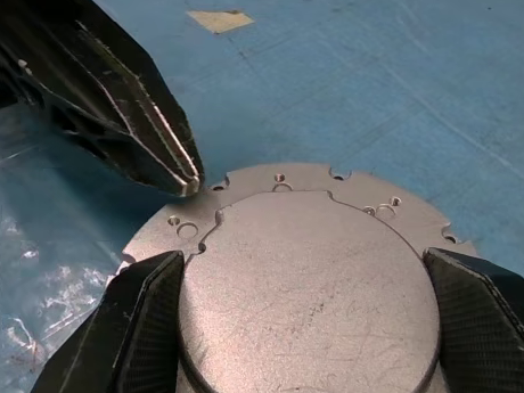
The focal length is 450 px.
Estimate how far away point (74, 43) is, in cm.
11.5
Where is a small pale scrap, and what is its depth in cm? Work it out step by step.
Position in the image: (218, 22)
Edge pixels: (197, 22), (253, 22)
Span in the image = 253 - 197 = 56 px
True span ≈ 2.9 cm
Depth = focal length · true span / span in the image = 450 · 2.9 / 56 = 23.3 cm
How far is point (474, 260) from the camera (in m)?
0.09
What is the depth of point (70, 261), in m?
0.15
